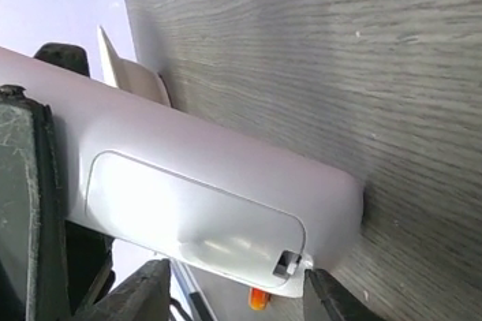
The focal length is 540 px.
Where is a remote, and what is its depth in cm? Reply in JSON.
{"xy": [148, 171], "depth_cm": 13.8}
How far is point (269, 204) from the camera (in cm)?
13.9
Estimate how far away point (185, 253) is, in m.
0.150
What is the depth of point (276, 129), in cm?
21.1
